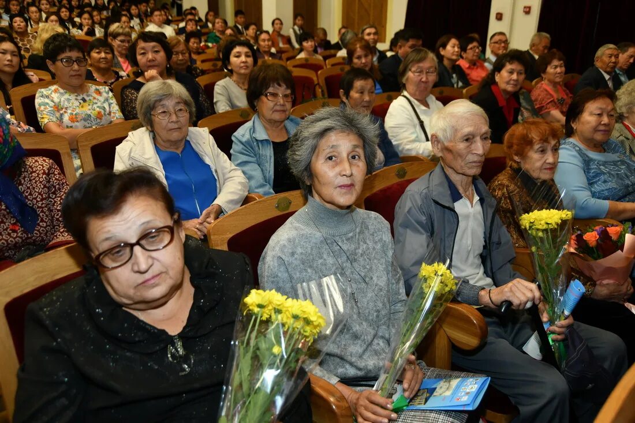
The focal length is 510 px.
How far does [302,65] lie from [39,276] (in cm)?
654

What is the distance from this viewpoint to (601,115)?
2887mm

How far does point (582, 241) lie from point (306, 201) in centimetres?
114

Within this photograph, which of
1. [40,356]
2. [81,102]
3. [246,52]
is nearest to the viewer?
[40,356]

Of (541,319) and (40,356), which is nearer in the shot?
(40,356)

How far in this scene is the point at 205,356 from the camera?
135cm

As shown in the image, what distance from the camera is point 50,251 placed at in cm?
148

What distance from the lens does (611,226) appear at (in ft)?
7.80

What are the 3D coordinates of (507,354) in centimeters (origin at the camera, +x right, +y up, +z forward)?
(69, -52, 188)

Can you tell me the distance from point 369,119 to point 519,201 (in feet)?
2.88

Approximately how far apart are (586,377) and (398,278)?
2.38ft

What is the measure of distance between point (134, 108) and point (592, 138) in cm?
294

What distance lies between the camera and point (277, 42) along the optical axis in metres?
11.5

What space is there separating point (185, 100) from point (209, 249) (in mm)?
1302

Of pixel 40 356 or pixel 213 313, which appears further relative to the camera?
pixel 213 313

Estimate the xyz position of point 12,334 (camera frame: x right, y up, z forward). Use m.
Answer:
(-0.82, -0.33, 1.37)

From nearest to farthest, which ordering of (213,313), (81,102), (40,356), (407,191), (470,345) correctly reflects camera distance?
(40,356) < (213,313) < (470,345) < (407,191) < (81,102)

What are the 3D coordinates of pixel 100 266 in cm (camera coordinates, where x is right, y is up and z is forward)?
(-52, -13, 124)

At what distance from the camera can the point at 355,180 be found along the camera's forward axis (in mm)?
1764

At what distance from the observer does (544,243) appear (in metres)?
1.84

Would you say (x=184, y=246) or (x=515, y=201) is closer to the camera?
(x=184, y=246)

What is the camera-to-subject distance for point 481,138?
7.20 ft

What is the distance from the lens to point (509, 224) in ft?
7.93
